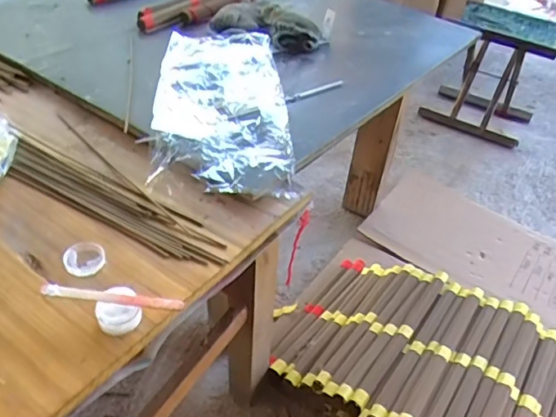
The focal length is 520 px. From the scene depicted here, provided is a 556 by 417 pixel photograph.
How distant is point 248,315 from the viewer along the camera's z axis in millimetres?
710

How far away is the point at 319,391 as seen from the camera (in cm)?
77.3

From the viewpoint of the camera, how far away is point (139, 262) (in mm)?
511

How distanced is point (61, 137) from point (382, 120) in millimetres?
628

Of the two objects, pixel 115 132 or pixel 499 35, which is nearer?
pixel 115 132

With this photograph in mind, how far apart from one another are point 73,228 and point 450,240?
0.84m

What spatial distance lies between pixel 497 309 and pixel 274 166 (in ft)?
1.59

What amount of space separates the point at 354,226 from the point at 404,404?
481mm

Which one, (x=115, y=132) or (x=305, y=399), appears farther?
(x=305, y=399)

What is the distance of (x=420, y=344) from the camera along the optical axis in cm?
79.7

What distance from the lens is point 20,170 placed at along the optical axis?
1.977 ft

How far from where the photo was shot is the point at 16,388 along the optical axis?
1.322 ft

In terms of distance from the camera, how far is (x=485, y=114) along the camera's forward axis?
5.552 ft

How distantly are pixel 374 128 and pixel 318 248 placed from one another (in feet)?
0.93

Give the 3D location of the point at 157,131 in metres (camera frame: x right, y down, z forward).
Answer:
(-0.143, -0.092, 0.615)

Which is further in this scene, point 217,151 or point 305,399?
point 305,399

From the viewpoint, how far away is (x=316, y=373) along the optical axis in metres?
0.79

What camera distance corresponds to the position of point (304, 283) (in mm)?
1081

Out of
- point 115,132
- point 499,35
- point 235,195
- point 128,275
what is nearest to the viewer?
point 128,275

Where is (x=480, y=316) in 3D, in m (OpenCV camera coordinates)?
(0.335, 0.178, 0.859)

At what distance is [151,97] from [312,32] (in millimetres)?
351

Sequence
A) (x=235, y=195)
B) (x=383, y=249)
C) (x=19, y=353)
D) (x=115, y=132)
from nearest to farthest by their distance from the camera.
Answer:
(x=19, y=353) → (x=235, y=195) → (x=115, y=132) → (x=383, y=249)

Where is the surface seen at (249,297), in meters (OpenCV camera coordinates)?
(-0.037, 0.117, 0.684)
